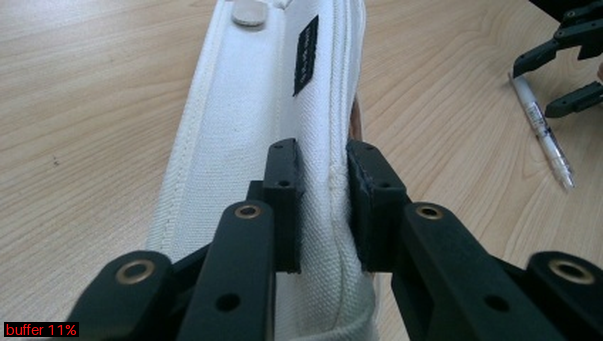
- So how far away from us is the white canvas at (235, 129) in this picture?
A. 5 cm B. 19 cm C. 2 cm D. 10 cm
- B
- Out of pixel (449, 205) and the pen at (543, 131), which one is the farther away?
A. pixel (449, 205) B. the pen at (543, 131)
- B
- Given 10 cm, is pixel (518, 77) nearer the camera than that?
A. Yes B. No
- B
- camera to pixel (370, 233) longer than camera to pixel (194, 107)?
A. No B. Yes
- A
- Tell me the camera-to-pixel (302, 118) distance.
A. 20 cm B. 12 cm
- B
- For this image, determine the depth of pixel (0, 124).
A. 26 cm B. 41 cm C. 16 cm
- C
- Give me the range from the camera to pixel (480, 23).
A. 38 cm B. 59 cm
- A
